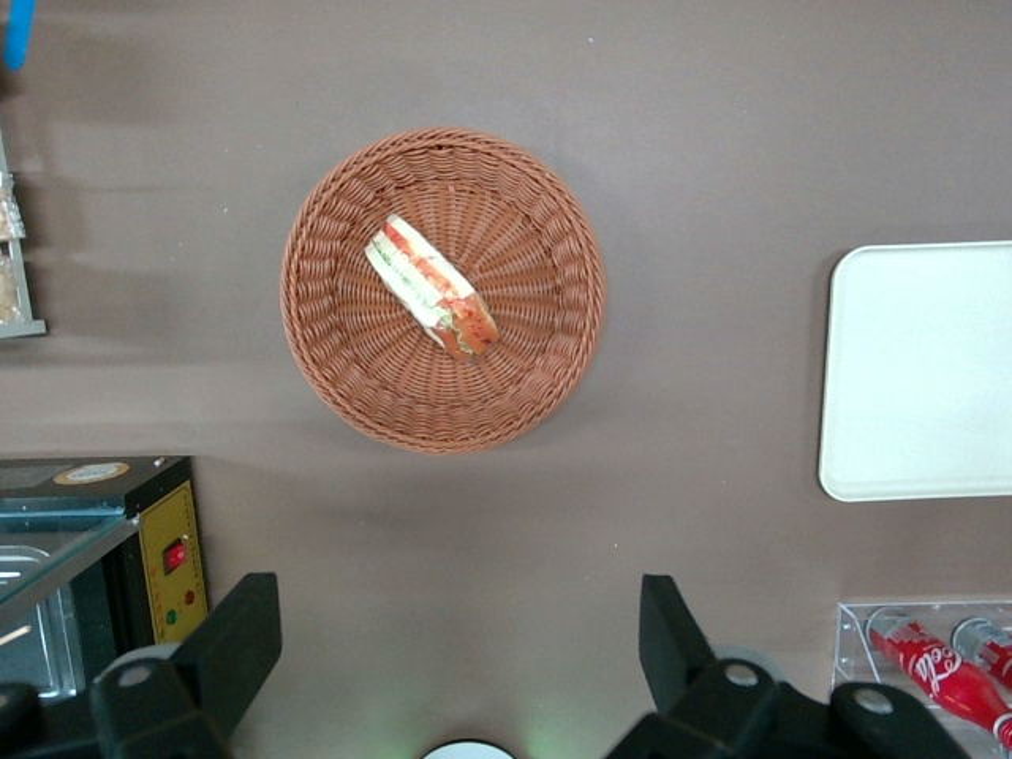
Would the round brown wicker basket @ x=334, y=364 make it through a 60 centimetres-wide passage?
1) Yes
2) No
1
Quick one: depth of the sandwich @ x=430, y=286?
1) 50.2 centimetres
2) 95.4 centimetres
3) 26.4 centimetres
1
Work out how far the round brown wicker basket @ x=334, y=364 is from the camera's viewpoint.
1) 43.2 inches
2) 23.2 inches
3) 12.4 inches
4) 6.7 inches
2
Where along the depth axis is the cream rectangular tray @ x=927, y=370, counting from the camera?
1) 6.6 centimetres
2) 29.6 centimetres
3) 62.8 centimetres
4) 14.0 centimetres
3
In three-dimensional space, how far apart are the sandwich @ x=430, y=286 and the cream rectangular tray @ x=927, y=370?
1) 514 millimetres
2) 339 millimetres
1
